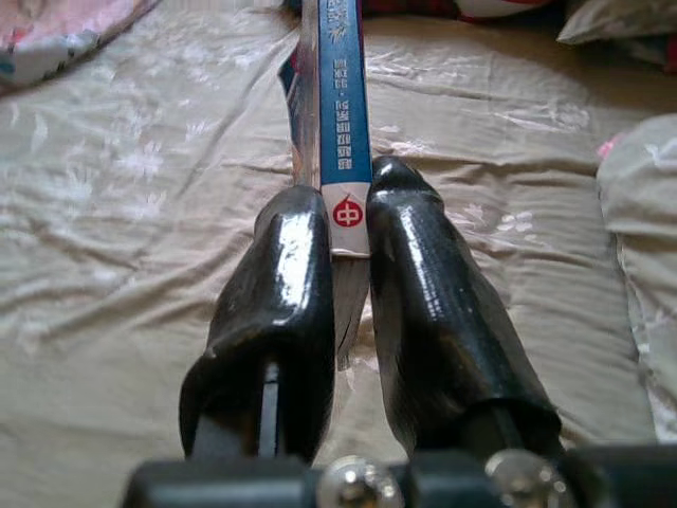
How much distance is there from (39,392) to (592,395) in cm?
52.9

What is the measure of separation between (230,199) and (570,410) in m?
0.465

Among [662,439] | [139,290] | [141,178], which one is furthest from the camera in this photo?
[141,178]

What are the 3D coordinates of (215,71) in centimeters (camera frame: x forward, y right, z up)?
(80.1, -23.1, 34.3)

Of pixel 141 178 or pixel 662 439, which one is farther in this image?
pixel 141 178

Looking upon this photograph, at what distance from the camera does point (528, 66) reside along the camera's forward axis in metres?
0.767

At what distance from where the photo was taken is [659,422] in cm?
35.5

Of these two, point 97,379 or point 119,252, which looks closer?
point 97,379

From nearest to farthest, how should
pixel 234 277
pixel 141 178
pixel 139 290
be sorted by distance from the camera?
pixel 234 277
pixel 139 290
pixel 141 178

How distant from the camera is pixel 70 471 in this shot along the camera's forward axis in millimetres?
363

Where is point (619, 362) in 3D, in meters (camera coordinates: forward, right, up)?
(0.412, 0.280, -0.110)

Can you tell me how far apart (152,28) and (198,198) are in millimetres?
577

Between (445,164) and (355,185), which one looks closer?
(355,185)

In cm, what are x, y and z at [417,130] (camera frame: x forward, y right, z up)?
(66.4, 12.9, 19.0)

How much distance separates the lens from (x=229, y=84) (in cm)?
77.0

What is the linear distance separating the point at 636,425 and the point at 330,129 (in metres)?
0.422

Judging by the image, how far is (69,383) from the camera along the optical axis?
0.413 meters

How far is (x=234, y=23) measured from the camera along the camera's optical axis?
3.045 ft

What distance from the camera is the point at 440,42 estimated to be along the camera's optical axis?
0.835m

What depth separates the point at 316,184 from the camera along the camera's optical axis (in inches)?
3.59

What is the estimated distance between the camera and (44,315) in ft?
1.519

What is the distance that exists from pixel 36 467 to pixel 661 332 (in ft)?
1.864

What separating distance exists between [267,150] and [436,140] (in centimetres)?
26.1
